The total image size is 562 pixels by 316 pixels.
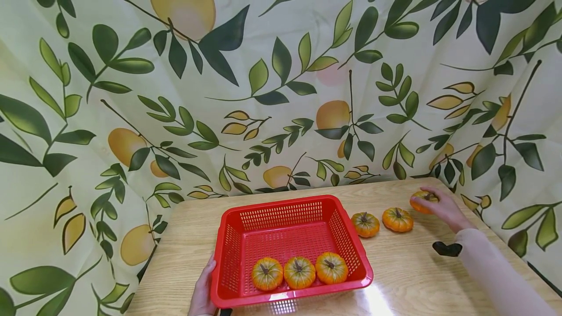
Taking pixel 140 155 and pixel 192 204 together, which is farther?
pixel 192 204

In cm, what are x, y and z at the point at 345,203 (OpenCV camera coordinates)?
(23.2, 17.7, 71.4)

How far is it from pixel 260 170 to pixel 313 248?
319 millimetres

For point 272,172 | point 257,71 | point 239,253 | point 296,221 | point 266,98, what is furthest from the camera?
point 272,172

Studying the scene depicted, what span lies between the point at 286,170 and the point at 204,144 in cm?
29.0

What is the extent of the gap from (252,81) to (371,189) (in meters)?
0.57

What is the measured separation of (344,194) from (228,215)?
0.41 meters

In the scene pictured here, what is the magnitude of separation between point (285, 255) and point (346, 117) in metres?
0.47

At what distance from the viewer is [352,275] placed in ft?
1.55

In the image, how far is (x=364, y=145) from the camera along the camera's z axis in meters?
0.69

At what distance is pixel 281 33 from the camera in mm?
429

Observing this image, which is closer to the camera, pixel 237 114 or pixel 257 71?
pixel 257 71

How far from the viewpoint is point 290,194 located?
77.5 centimetres

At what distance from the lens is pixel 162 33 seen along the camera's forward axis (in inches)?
16.49

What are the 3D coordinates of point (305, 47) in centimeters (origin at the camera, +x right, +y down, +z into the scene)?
(5.8, -27.6, 45.3)

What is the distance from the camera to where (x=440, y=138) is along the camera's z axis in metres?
0.63

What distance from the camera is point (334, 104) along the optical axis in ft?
1.76

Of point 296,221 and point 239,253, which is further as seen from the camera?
point 296,221

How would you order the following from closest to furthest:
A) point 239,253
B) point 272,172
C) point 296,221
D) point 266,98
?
point 266,98 → point 239,253 → point 296,221 → point 272,172

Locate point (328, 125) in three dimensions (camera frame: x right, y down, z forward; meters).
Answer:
(0.140, -0.106, 0.589)

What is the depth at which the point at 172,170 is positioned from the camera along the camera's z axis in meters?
0.70

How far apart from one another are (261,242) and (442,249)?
461 millimetres

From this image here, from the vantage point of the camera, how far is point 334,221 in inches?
23.64
